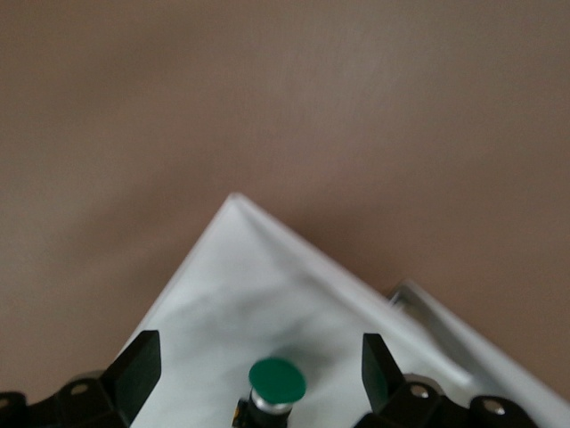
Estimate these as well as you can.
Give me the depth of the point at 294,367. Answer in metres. Approximately 0.254 metres
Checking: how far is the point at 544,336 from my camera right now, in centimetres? Approximately 32.1 centimetres
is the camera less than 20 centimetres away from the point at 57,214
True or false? False
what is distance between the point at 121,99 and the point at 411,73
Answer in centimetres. Approximately 24.7 centimetres
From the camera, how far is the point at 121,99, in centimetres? Approximately 29.5 centimetres
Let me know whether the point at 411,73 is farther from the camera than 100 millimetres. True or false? True
